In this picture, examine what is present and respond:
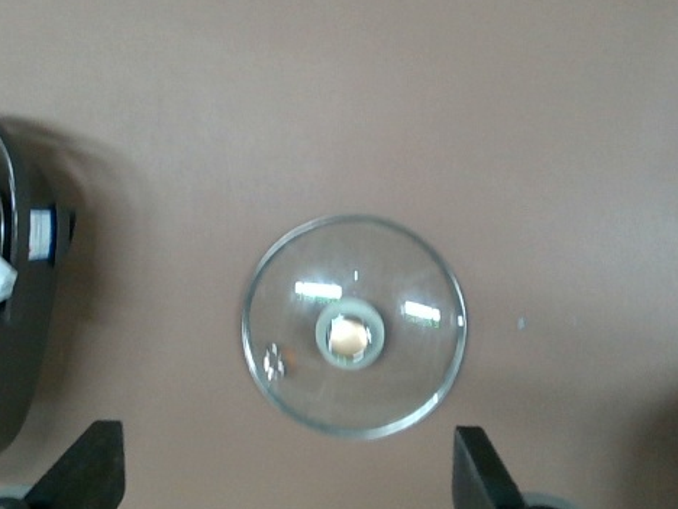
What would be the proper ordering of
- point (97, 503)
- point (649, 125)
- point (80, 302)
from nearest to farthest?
point (97, 503), point (649, 125), point (80, 302)

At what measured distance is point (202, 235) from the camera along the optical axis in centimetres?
61.9

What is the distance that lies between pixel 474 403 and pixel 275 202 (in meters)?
0.306

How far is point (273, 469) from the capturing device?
62.6cm

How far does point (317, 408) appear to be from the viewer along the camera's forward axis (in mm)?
620

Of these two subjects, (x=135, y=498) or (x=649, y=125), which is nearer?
(x=649, y=125)

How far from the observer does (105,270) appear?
62.7cm

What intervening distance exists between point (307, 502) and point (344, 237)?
0.297m

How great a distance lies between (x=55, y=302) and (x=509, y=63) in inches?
22.30

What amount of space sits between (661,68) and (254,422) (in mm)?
575

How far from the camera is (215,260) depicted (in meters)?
0.619

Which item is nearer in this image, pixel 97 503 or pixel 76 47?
pixel 97 503

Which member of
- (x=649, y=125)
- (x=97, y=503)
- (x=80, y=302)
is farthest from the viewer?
(x=80, y=302)

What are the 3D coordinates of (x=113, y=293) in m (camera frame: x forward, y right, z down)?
(0.627, -0.255, 0.044)

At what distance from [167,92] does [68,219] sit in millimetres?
180

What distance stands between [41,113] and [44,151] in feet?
0.141

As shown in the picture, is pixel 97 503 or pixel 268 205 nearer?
pixel 97 503

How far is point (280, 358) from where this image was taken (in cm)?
62.0

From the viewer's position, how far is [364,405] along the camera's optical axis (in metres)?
0.617

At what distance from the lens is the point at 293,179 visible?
0.611 meters

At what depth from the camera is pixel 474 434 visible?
0.145m

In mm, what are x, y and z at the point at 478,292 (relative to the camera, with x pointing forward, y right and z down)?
(605, 149, 40)

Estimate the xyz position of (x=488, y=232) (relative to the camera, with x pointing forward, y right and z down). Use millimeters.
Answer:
(602, 159, -23)
